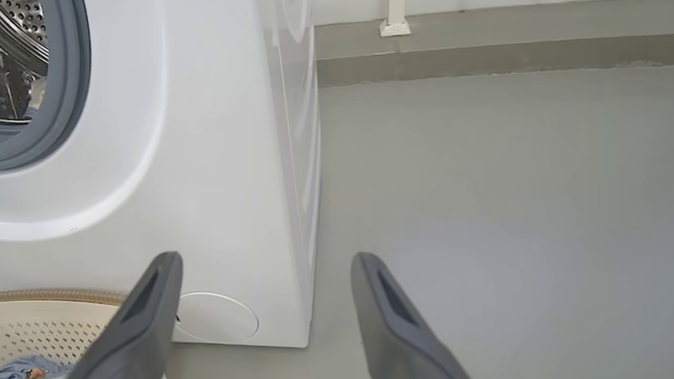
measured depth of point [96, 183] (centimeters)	36
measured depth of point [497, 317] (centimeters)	54
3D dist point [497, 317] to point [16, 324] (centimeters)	58
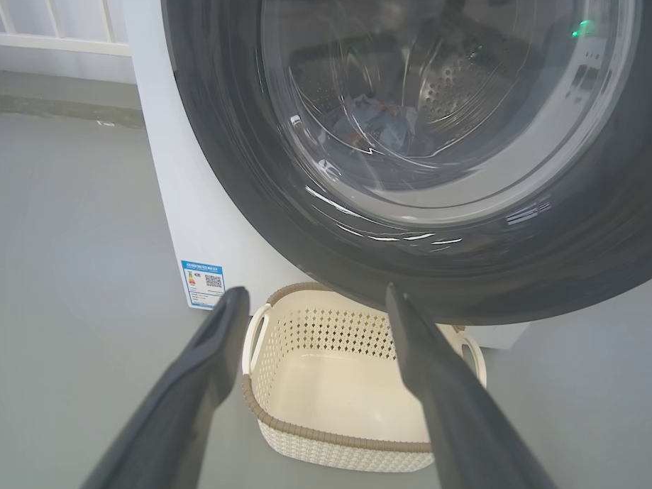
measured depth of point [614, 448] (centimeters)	48
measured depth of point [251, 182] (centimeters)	39
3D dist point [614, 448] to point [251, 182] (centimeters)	63
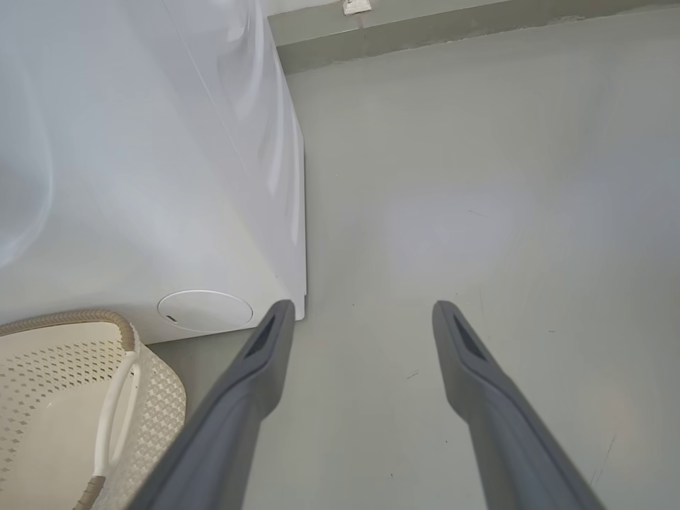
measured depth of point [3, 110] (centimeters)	22
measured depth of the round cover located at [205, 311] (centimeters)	41
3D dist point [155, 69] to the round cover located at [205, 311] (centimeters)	28
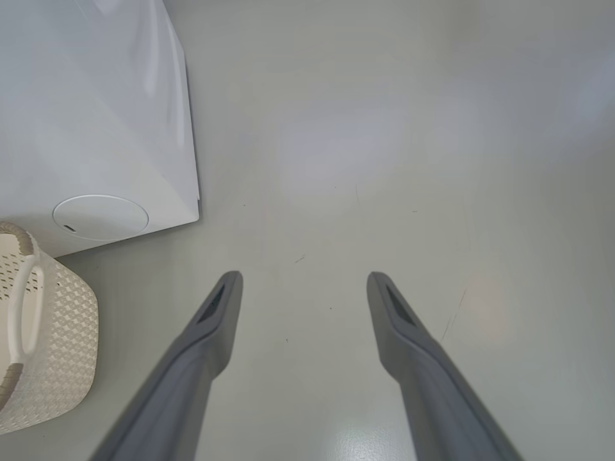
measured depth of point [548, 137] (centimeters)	44
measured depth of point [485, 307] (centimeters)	35
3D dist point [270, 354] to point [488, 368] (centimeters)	23
